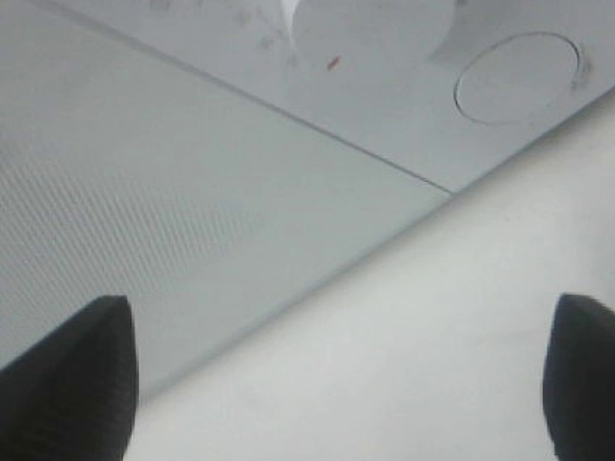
1. Estimate, in the real 3D scene, the distance from the surface at (2,156) to the flat round white button @ (517,77). Measure in millimetres. Reply in plain English.
Around 141 millimeters.
2. Check which of the surface at (174,377) and the surface at (2,156) is farther from the camera. Reply in plain English.
I'd go with the surface at (174,377).
3. Estimate the distance that separates the surface at (71,421) and the surface at (177,133). Measure in millimetres. Reply in plain English.
Straight line: 110 millimeters.
4. Which one's further back, the flat round white button @ (517,77) or the surface at (34,58)? Reply in plain English.
The flat round white button @ (517,77) is the farther one.
